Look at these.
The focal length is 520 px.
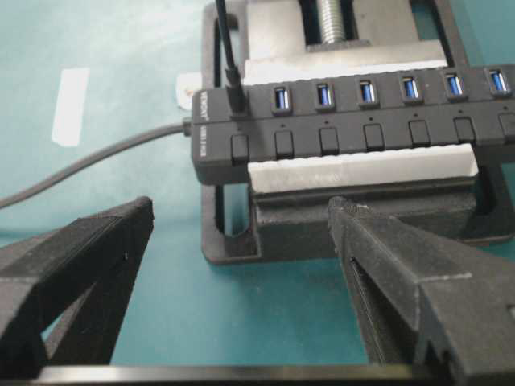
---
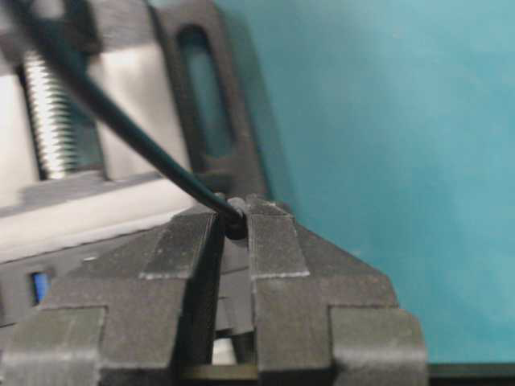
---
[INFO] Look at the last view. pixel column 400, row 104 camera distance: 10.3 inches
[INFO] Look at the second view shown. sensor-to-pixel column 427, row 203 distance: 10.0 inches
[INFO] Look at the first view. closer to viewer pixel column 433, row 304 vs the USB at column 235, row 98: pixel column 433, row 304
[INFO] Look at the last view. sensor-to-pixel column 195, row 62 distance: 10.4 inches
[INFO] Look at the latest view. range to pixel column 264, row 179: 9.8 inches
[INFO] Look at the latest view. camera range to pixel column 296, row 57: 10.5 inches
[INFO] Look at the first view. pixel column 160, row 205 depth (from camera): 11.7 inches
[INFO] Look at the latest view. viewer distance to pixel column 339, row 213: 10.0 inches
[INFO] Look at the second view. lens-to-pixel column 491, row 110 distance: 10.3 inches
